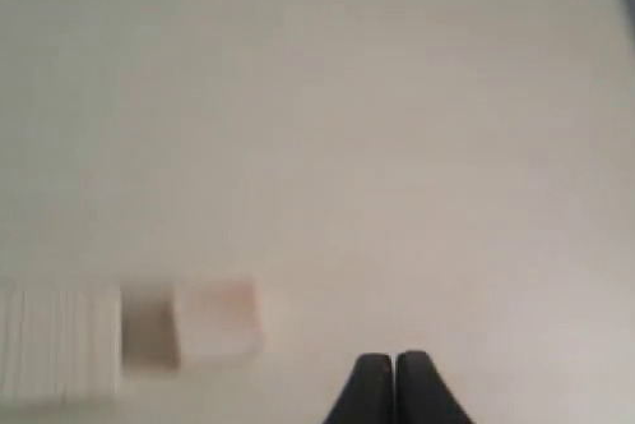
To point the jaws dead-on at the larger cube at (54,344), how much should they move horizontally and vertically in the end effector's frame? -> 5.5 inches to the left / 2.7 inches down
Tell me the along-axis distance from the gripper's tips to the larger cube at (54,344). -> 5.4 inches
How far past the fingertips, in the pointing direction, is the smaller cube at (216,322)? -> 6.2 inches
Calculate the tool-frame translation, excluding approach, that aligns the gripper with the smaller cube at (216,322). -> 3.0 inches to the left / 2.8 inches down
